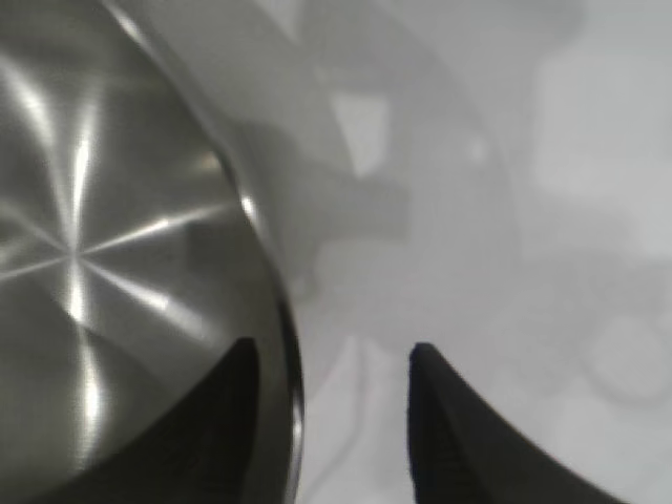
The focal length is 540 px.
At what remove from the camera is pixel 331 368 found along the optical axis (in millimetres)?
194

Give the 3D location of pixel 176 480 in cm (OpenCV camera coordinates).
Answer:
(-2.1, 3.0, 6.9)

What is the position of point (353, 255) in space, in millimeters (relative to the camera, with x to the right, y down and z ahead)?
(5, 5, 183)

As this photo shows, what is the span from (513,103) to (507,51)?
15 millimetres

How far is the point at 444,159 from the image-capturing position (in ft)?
0.56

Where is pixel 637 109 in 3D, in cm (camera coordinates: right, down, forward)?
(8.7, -3.8, 15.9)

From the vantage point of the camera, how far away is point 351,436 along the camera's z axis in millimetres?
199

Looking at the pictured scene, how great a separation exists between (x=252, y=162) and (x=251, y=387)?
9.3 centimetres

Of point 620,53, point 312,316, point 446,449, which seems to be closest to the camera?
point 446,449

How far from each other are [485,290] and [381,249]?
0.04 metres

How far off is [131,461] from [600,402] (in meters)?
0.16

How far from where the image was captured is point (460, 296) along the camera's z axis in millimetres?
180

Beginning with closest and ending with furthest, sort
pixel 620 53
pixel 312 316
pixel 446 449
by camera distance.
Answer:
pixel 446 449
pixel 620 53
pixel 312 316

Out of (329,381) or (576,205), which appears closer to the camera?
(576,205)

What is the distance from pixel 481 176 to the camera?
170 mm

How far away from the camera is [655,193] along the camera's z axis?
16.3 centimetres

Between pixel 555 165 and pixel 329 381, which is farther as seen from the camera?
pixel 329 381

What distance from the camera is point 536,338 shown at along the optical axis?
0.587 ft

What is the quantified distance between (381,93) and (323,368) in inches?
3.84

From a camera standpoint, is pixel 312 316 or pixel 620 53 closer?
pixel 620 53

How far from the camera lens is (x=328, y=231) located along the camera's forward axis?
7.20 inches

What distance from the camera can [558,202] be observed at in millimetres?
168

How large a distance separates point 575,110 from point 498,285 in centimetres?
5.8
